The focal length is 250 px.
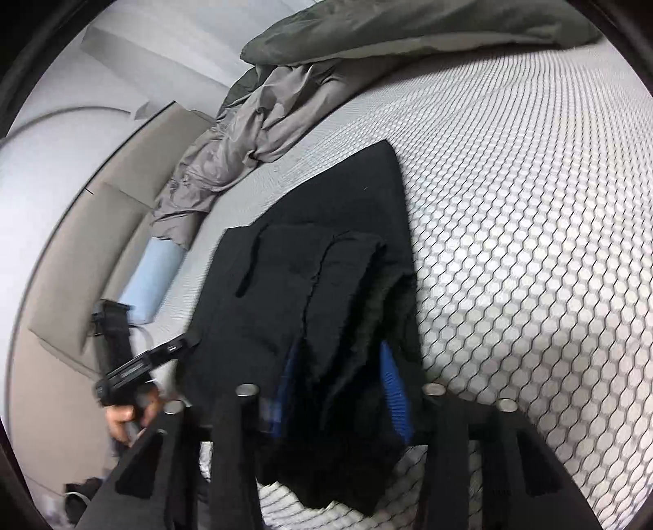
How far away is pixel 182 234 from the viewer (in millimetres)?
793

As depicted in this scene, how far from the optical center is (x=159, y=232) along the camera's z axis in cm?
78.2

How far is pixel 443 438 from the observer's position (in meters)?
0.051

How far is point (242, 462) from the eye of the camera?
45 mm

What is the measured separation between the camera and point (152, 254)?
0.763 m

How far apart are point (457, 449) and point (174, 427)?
77 millimetres

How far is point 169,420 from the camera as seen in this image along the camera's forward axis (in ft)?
0.176

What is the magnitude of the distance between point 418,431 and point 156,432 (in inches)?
2.91

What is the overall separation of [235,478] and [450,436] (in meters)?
0.054

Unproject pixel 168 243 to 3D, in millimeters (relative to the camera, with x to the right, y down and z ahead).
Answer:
(-616, -128, 785)

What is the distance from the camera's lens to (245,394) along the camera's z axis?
0.070m

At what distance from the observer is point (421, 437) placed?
0.184 ft

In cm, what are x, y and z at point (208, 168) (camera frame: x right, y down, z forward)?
(-42.2, -36.9, 71.5)

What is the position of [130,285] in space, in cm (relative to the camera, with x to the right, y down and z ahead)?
(-74.7, 3.0, 70.3)

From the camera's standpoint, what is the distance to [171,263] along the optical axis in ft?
2.554
